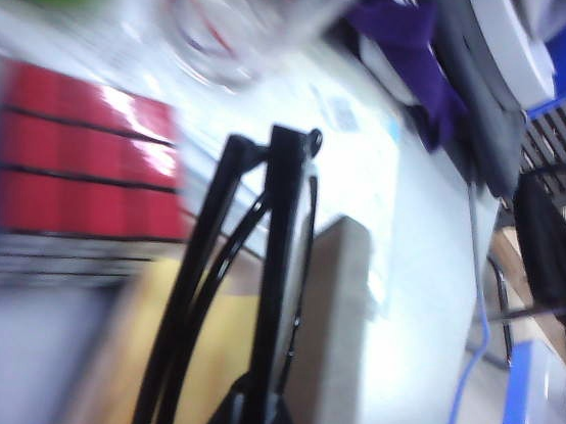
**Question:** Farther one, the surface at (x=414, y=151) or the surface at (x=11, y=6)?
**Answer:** surface at (x=414, y=151)

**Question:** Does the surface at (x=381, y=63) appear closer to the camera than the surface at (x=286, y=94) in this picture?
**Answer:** No.

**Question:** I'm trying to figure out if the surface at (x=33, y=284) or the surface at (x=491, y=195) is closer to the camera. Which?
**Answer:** surface at (x=33, y=284)

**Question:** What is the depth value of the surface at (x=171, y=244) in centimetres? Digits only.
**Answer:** 16.0

